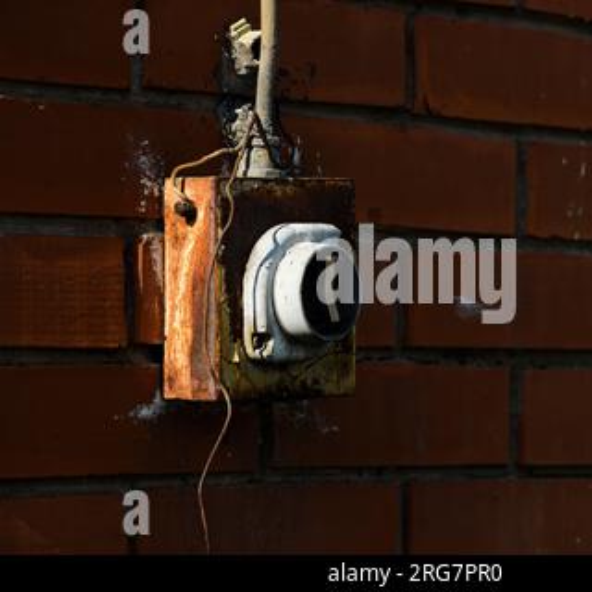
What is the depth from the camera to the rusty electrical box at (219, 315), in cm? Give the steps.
Edge pixels: (259, 178), (259, 396)
True size parallel to the image plane ≈ 13.6 cm
Apparent size = 396 - 178 = 218 px
Focal length ≈ 5780 px
Depth = focal length * true size / apparent size = 5780 * 13.6 / 218 = 360.6 cm
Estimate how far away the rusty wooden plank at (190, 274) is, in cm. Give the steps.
Edge pixels: (191, 177), (190, 401)
True size parallel to the image plane ≈ 14.0 cm
Apparent size = sqrt((191 - 190)^2 + (401 - 177)^2) = 224 px
Depth = focal length * true size / apparent size = 5780 * 14.0 / 224 = 361.2 cm
